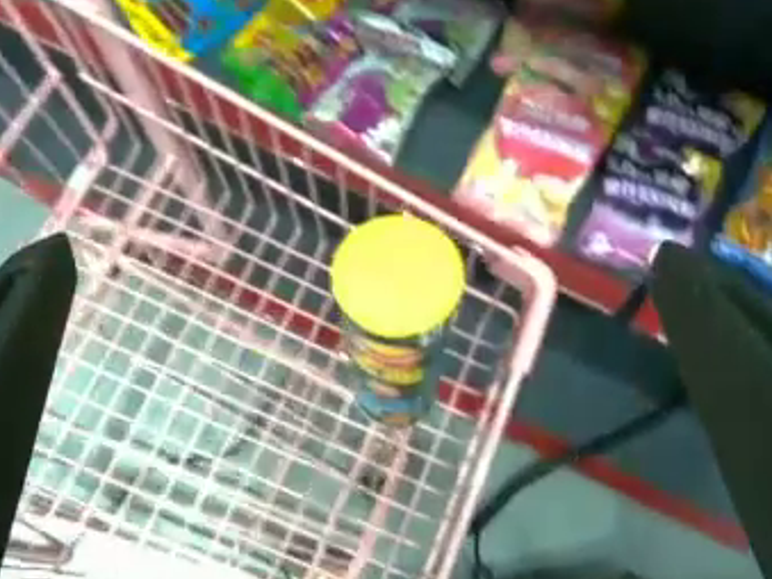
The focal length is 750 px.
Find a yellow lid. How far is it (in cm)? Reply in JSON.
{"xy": [395, 258], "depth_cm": 40.2}
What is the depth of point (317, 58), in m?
0.763
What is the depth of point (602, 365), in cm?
113.2
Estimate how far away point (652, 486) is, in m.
1.132
